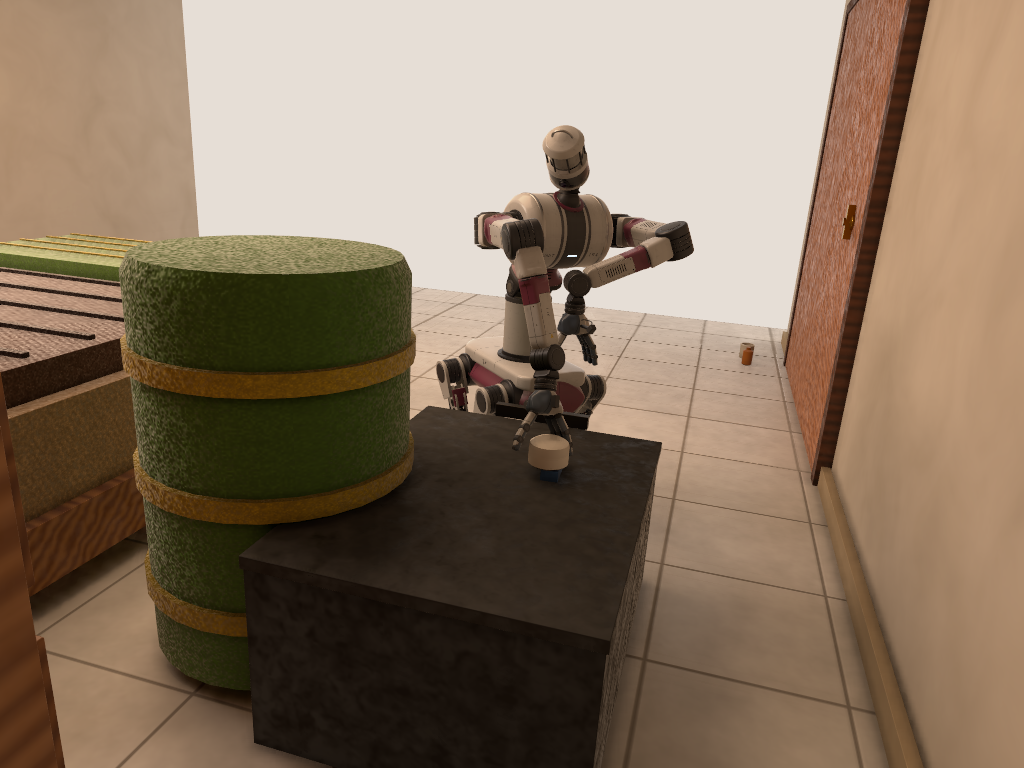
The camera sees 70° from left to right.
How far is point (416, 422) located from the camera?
7.150ft

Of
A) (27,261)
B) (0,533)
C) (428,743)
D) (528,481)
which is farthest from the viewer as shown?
(27,261)

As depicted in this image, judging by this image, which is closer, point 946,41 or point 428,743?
point 428,743

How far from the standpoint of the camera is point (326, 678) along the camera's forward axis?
1470 mm

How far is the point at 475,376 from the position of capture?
2642 millimetres

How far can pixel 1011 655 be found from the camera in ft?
3.985

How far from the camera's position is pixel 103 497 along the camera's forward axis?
208.5 centimetres

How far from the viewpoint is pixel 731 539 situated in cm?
256.1

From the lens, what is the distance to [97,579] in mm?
2119

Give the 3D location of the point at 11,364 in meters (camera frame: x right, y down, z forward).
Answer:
(-1.300, -0.051, 1.897)

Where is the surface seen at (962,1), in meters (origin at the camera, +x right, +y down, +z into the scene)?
(1.278, -1.085, 2.071)

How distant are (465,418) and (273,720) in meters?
0.987

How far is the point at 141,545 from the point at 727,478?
2.205 meters

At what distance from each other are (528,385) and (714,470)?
1157 millimetres

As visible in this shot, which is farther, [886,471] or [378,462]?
[886,471]

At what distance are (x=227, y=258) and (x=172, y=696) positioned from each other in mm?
1022

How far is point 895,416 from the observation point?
214.1 centimetres

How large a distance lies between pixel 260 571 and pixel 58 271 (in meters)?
2.239

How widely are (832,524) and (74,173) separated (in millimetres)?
5558

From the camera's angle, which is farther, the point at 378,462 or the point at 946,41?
the point at 946,41

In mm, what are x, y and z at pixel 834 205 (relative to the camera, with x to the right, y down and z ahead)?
(1606, -889, 3635)

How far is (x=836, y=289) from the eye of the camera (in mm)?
3205

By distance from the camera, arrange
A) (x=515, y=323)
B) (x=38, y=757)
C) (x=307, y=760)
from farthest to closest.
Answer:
1. (x=515, y=323)
2. (x=307, y=760)
3. (x=38, y=757)
